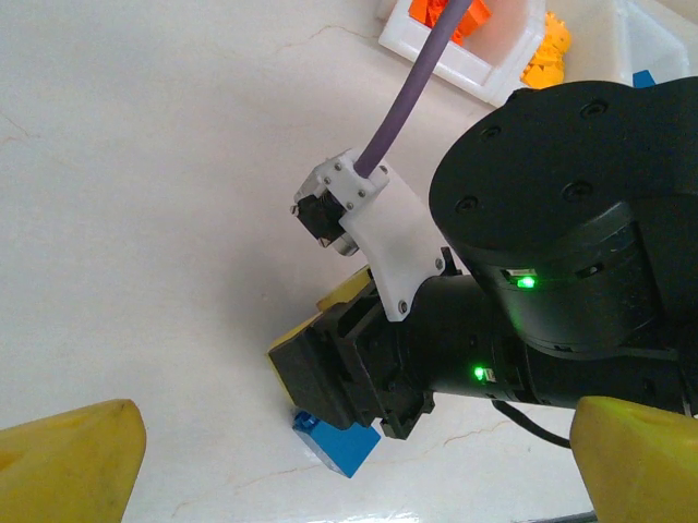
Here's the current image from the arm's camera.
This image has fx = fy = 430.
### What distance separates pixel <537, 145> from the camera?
That's 0.111 metres.

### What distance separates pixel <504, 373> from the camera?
That's 0.165 metres.

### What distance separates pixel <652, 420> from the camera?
That's 0.077 metres.

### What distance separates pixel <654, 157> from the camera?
That's 0.089 metres.

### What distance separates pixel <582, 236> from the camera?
That's 0.091 metres.

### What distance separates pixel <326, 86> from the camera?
That's 0.354 metres.

